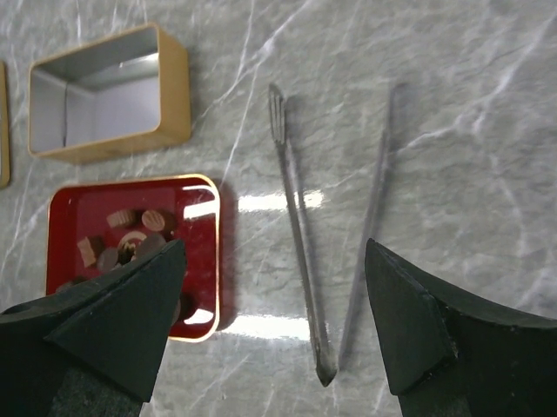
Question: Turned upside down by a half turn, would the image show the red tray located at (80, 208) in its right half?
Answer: yes

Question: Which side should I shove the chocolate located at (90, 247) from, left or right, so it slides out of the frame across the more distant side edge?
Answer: left

